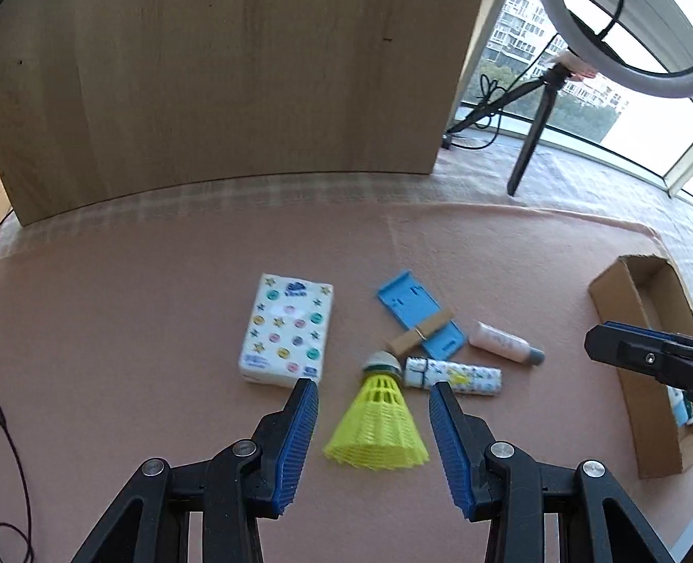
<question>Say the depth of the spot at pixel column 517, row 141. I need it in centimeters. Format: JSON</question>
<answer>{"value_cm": 45.3}</answer>
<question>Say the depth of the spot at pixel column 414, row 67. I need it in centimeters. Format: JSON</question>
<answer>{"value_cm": 25.0}</answer>
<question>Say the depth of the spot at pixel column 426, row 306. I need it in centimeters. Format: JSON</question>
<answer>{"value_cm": 25.4}</answer>
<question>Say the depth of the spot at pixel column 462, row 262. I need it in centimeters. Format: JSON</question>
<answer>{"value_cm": 28.9}</answer>
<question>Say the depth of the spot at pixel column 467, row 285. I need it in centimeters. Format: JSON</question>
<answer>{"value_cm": 27.6}</answer>
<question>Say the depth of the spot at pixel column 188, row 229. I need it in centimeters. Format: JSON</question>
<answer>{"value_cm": 27.2}</answer>
